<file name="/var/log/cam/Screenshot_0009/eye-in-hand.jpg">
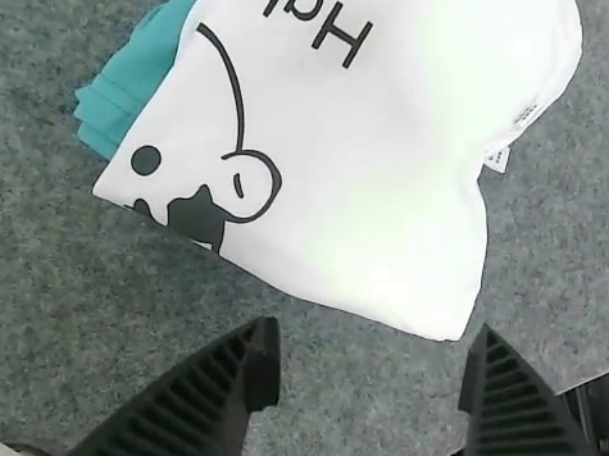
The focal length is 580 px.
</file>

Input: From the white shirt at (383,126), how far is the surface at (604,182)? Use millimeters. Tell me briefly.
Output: Just about 189 mm.
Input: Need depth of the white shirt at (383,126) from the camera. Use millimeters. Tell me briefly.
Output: Approximately 218 mm.
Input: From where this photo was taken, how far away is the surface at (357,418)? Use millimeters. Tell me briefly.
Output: The camera is 285 mm from the surface at (357,418).
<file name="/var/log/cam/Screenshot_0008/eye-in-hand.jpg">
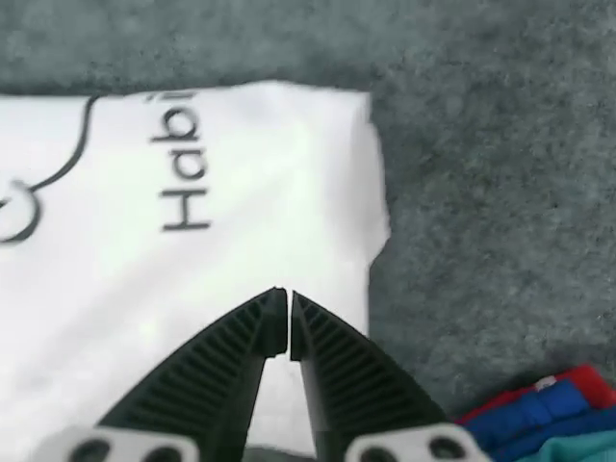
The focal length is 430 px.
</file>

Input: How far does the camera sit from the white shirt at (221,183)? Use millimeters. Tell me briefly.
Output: The depth is 182 mm.
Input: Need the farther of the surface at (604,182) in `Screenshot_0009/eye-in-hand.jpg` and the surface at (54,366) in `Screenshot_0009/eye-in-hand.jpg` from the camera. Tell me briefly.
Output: The surface at (604,182) in `Screenshot_0009/eye-in-hand.jpg`, by depth.
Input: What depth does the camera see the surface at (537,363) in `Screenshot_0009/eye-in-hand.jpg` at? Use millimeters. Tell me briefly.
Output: Looks like 329 mm.
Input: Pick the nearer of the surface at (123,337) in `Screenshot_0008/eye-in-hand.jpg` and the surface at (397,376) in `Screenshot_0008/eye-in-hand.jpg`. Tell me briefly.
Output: The nearer one is the surface at (397,376) in `Screenshot_0008/eye-in-hand.jpg`.
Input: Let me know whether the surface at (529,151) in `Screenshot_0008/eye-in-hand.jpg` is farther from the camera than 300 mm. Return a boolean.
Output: False
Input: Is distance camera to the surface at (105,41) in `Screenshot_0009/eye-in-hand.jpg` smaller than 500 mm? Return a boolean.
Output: True
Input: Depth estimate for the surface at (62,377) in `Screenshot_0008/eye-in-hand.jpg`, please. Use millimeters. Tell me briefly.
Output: Around 193 mm.
